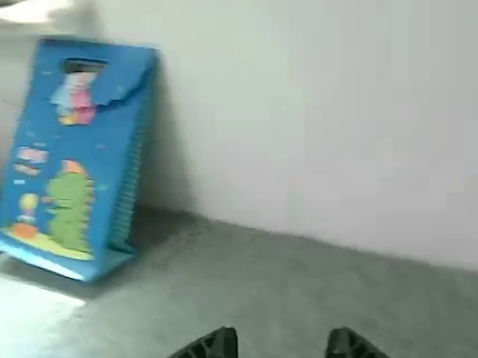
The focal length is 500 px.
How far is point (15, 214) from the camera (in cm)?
62.3
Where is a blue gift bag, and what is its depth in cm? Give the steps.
Pixel: (73, 157)
Endpoints: (52, 272), (113, 44)
Apparent span = sqrt((113 - 52)^2 + (272 - 44)^2) = 236 px
Actual span: about 26.8 cm
Depth = focal length * actual span / apparent span = 500 * 26.8 / 236 = 56.8 cm
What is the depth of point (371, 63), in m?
0.440
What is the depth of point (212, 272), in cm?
54.8
